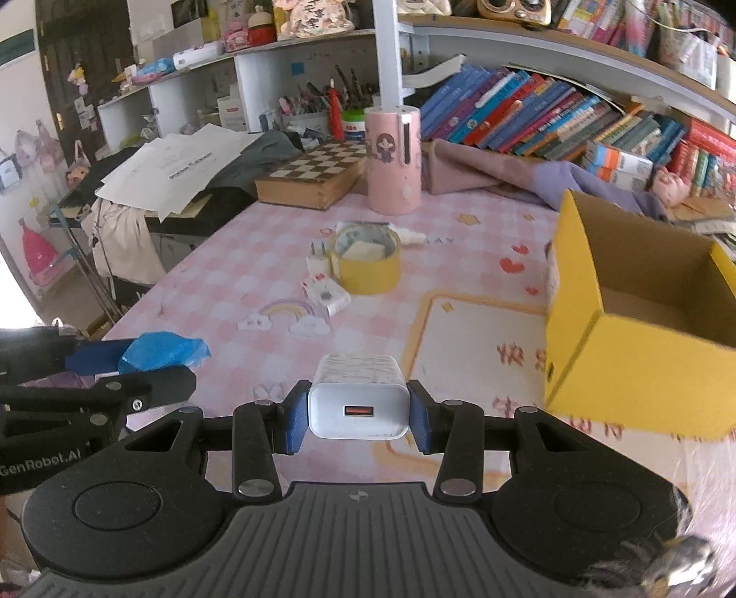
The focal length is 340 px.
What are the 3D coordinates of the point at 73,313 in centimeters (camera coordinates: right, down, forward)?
(-144.2, 4.0, 130.1)

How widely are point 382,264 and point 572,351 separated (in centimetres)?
21.1

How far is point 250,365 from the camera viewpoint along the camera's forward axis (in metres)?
0.321

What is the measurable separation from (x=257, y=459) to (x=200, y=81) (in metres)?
1.366

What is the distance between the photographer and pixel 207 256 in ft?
1.567

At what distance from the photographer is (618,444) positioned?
0.217 meters

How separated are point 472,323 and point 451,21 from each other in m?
0.545

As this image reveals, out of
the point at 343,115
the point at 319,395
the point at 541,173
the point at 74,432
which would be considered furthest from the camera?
the point at 343,115

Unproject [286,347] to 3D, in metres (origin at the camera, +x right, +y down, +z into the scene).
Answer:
(-0.070, 0.041, 0.334)

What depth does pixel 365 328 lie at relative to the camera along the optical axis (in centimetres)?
34.7

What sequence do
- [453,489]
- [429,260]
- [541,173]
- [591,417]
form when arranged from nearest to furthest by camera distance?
[453,489]
[591,417]
[429,260]
[541,173]

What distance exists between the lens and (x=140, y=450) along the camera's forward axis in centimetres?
6.3

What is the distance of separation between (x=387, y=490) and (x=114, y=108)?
1.598 metres

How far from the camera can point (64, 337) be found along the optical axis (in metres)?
0.134

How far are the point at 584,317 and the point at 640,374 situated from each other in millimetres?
65

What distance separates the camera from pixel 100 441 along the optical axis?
82 millimetres

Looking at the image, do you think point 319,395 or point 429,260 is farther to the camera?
point 429,260

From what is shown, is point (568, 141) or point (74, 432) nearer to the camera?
point (74, 432)

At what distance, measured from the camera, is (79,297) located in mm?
1406

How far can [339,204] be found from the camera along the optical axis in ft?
1.864

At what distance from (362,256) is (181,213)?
410 mm

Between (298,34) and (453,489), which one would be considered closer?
(453,489)

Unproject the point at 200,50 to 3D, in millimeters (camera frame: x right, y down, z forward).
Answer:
(-455, -742, 710)
